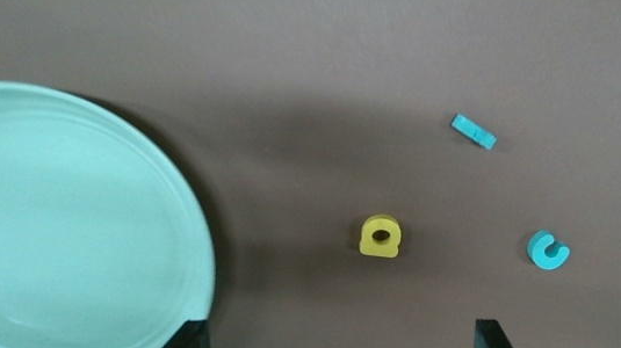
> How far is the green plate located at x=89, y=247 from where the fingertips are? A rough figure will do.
about 19cm
